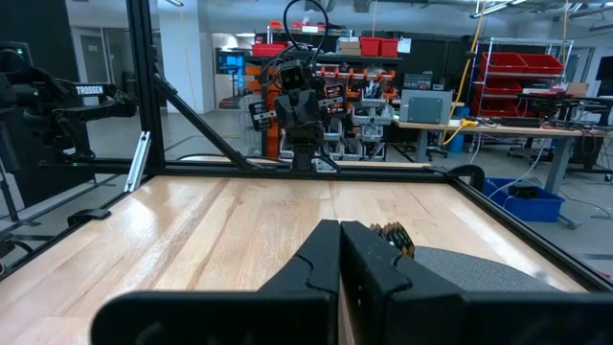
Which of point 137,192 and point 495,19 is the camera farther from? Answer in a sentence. Measured from the camera, the farther of point 137,192 and point 495,19 is point 495,19.
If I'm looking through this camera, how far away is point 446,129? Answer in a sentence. The camera is separated from point 446,129 by 212 cm.
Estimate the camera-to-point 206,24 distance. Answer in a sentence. Measured from the camera, point 206,24 is 445 cm away.
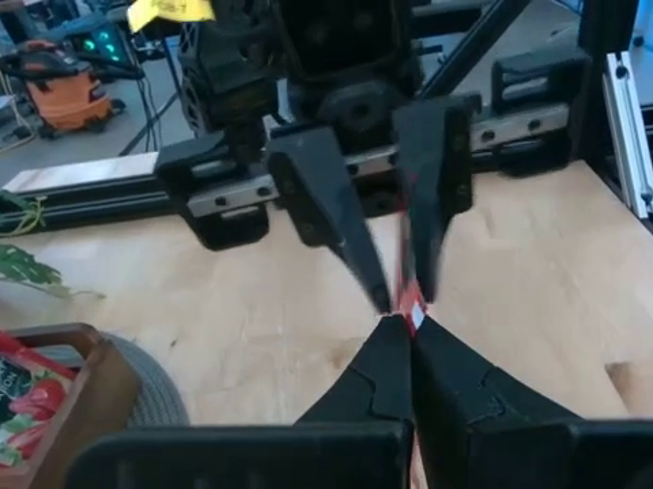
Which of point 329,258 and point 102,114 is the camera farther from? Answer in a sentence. Measured from the camera, the farther of point 329,258 and point 102,114 is point 102,114.
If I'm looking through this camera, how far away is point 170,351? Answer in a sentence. The camera is separated from point 170,351 by 34 cm.
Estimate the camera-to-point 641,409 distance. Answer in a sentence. Measured from the camera, point 641,409 is 23 cm away.
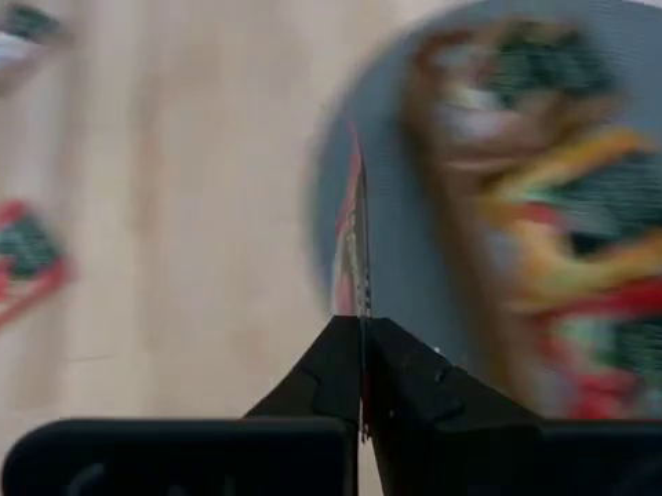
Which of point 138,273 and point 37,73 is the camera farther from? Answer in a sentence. Measured from the camera, the farther of point 138,273 and point 37,73 is point 37,73.
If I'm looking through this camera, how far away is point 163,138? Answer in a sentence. The camera is separated from point 163,138 by 30 cm.
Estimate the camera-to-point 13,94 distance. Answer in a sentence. Measured from the camera, point 13,94 is 31 cm away.
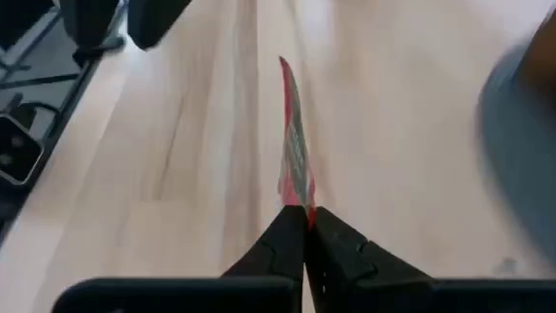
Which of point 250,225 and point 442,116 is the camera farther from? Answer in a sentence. Measured from the camera, the farther of point 250,225 and point 442,116 is point 442,116.
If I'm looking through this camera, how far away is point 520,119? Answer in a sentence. The camera is separated from point 520,119 by 23 cm.
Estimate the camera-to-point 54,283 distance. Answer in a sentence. Measured from the camera, point 54,283 is 19 cm away.
